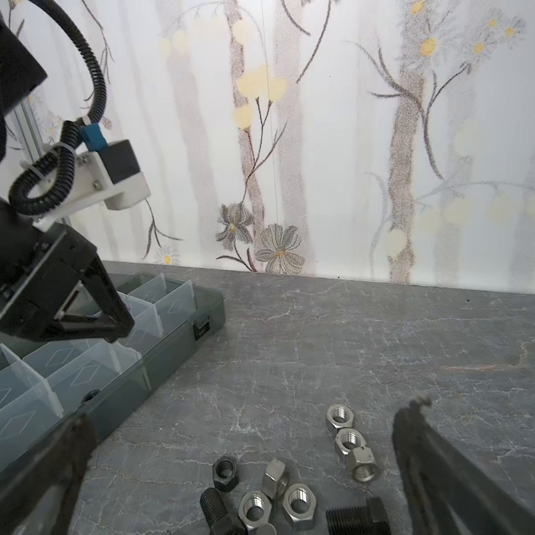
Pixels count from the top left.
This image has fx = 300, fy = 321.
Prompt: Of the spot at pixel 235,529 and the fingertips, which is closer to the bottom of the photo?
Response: The spot at pixel 235,529

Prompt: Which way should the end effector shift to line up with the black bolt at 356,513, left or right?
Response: right

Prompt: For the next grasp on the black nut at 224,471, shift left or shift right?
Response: left

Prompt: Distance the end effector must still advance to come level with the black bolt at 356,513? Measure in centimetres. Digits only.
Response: 5.4

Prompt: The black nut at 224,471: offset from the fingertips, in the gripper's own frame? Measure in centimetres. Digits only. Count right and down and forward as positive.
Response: [-1.1, 18.8, 9.8]

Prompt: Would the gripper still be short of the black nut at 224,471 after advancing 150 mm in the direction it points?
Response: Nope

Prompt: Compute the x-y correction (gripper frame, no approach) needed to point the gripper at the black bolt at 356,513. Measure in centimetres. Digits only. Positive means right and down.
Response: [8.4, 15.7]

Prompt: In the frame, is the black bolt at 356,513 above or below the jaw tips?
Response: Below

